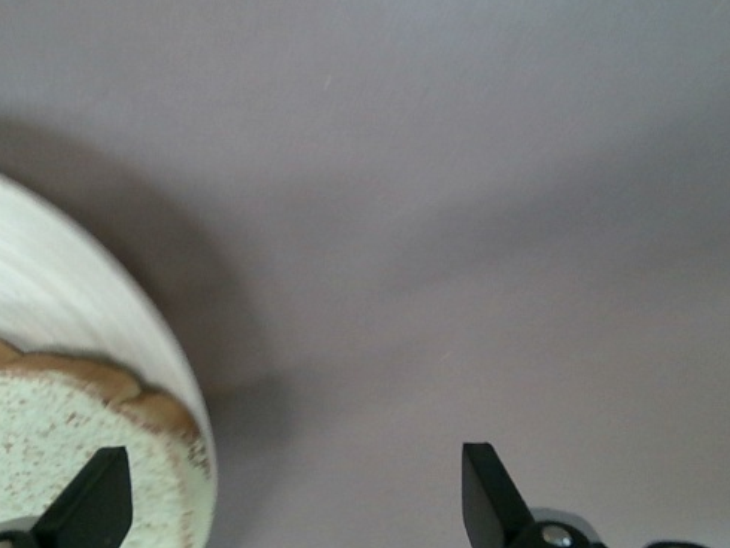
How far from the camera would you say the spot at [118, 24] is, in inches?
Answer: It's 9.2 in away.
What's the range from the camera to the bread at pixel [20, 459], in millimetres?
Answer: The bread at pixel [20, 459] sits about 246 mm away.
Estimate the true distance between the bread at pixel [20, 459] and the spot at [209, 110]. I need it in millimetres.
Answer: About 173 mm apart.
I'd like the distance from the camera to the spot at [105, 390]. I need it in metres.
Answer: I'd say 0.241 m.
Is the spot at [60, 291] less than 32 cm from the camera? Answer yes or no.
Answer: yes
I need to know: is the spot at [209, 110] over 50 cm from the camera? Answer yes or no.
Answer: no
